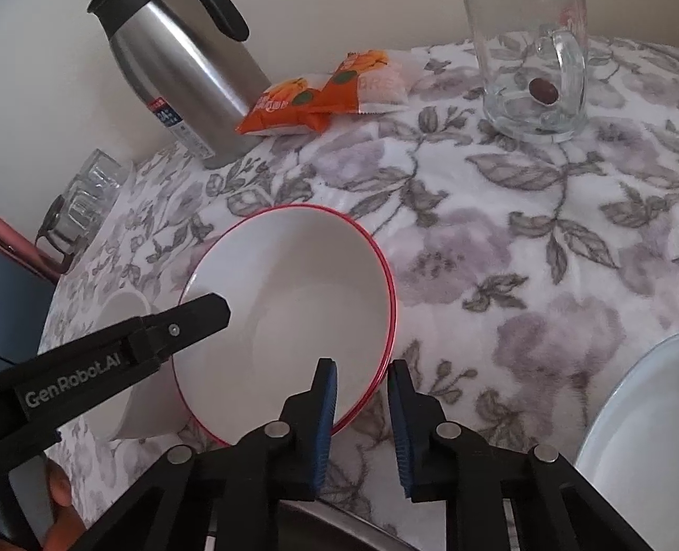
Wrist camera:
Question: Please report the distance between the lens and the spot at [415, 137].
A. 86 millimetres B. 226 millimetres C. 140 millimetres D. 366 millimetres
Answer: B.

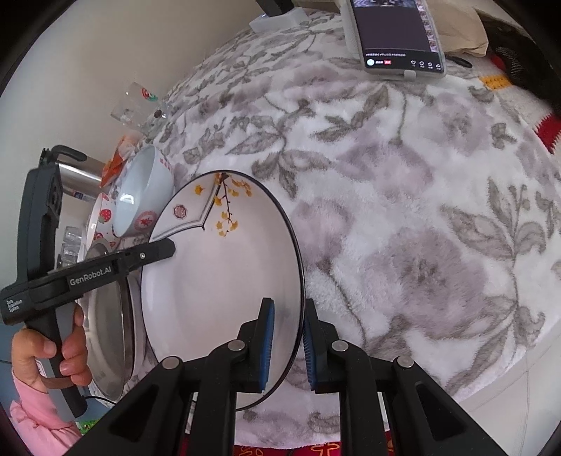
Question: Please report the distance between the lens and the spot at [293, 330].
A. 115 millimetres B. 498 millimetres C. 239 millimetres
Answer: A.

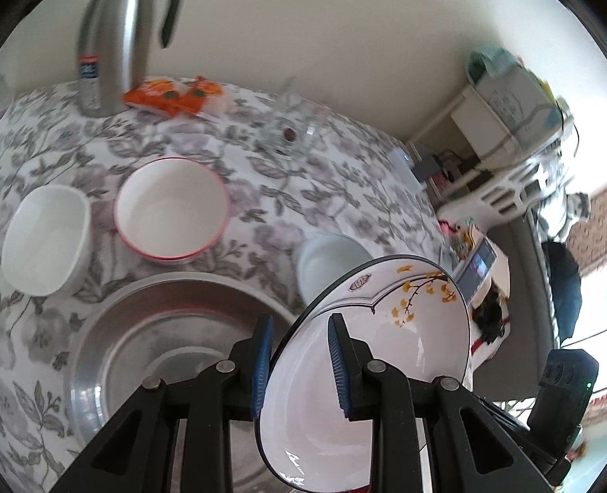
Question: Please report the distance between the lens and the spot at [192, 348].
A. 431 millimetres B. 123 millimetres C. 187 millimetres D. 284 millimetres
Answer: C.

